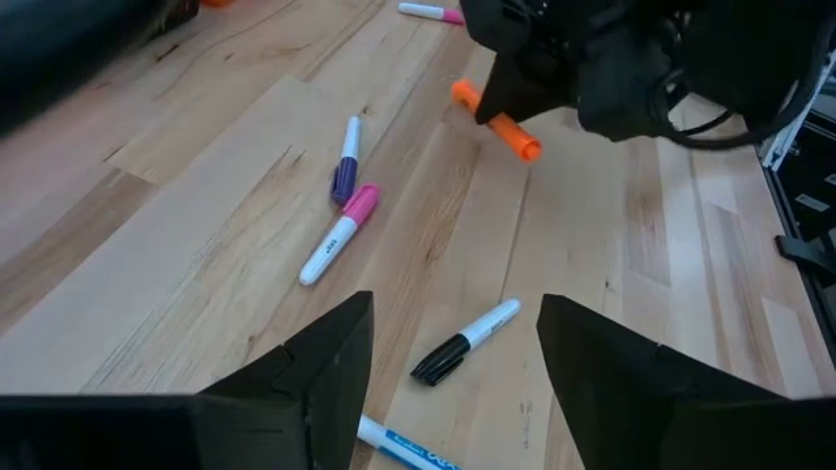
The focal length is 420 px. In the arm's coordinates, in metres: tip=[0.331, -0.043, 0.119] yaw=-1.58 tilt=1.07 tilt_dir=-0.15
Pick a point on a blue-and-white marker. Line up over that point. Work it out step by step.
Blue-and-white marker: at (382, 438)
Spot straight below the gripper: (379, 439)
Gap right in the picture: about 0.001 m
Gap up in the picture: about 0.001 m
Picture right, in the arm's axes = (cos(yaw), sin(yaw)) = (cos(-1.58), sin(-1.58)) = (-0.009, -1.000)
Picture up, in the arm's axes = (-sin(yaw), cos(yaw)) = (1.000, -0.009)
Move = gap right * picture right + gap up * picture up = 0.001 * (-0.009, -1.000) + 0.001 * (1.000, -0.009) = (0.001, -0.001) m
Goal = tip + move = (0.331, -0.043) + (0.001, -0.001) = (0.332, -0.044) m
Length of the move = sqrt(0.001^2 + (-0.001)^2) = 0.001 m
Already lined up (within 0.02 m)? 0.001 < 0.02, so yes
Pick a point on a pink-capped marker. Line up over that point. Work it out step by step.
Pink-capped marker: at (361, 204)
Spot straight below the gripper: (379, 439)
Gap right in the picture: about -0.023 m
Gap up in the picture: about 0.139 m
Picture right, in the arm's axes = (cos(yaw), sin(yaw)) = (cos(-1.58), sin(-1.58)) = (-0.009, -1.000)
Picture up, in the arm's axes = (-sin(yaw), cos(yaw)) = (1.000, -0.009)
Move = gap right * picture right + gap up * picture up = -0.023 * (-0.009, -1.000) + 0.139 * (1.000, -0.009) = (0.139, 0.022) m
Goal = tip + move = (0.331, -0.043) + (0.139, 0.022) = (0.470, -0.021) m
Length of the move = sqrt(0.139^2 + 0.022^2) = 0.141 m
Already lined up (within 0.02 m)? 0.141 >= 0.02, so no
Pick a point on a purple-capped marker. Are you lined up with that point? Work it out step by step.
Purple-capped marker: at (346, 169)
Spot straight below the gripper: (379, 439)
Gap right in the picture: about -0.036 m
Gap up in the picture: about 0.169 m
Picture right, in the arm's axes = (cos(yaw), sin(yaw)) = (cos(-1.58), sin(-1.58)) = (-0.009, -1.000)
Picture up, in the arm's axes = (-sin(yaw), cos(yaw)) = (1.000, -0.009)
Move = gap right * picture right + gap up * picture up = -0.036 * (-0.009, -1.000) + 0.169 * (1.000, -0.009) = (0.169, 0.034) m
Goal = tip + move = (0.331, -0.043) + (0.169, 0.034) = (0.500, -0.009) m
Length of the move = sqrt(0.169^2 + 0.034^2) = 0.172 m
Lined up (within 0.02 m)? 0.172 >= 0.02, so no
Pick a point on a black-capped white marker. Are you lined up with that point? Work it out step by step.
Black-capped white marker: at (446, 358)
Spot straight below the gripper: (379, 439)
Gap right in the picture: about 0.034 m
Gap up in the picture: about 0.043 m
Picture right, in the arm's axes = (cos(yaw), sin(yaw)) = (cos(-1.58), sin(-1.58)) = (-0.009, -1.000)
Picture up, in the arm's axes = (-sin(yaw), cos(yaw)) = (1.000, -0.009)
Move = gap right * picture right + gap up * picture up = 0.034 * (-0.009, -1.000) + 0.043 * (1.000, -0.009) = (0.043, -0.034) m
Goal = tip + move = (0.331, -0.043) + (0.043, -0.034) = (0.374, -0.077) m
Length of the move = sqrt(0.043^2 + (-0.034)^2) = 0.055 m
Lined up (within 0.02 m)? 0.055 >= 0.02, so no
